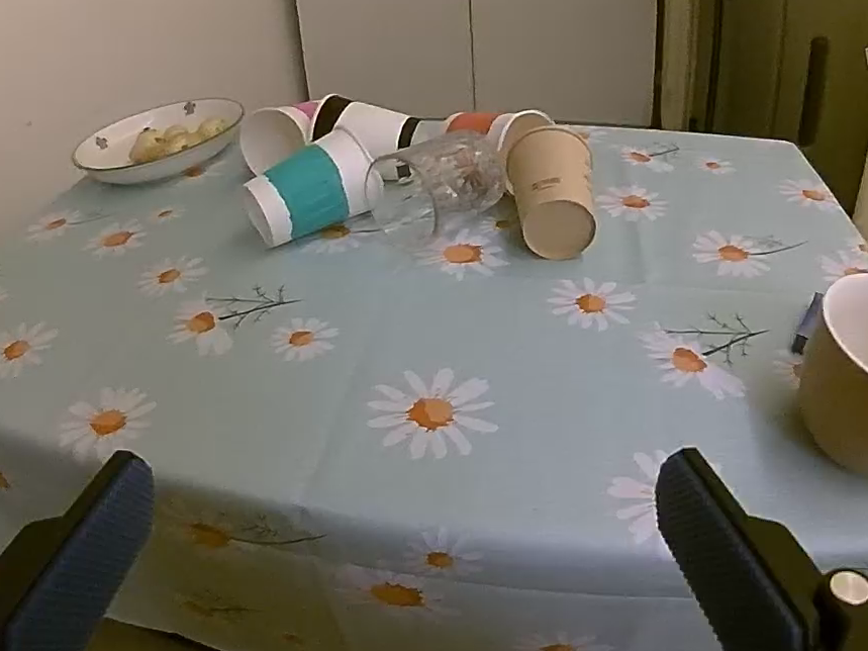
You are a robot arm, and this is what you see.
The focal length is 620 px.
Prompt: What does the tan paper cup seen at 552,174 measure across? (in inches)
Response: About 2.1 inches across.

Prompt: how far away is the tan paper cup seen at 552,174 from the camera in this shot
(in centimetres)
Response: 41.4 centimetres from the camera.

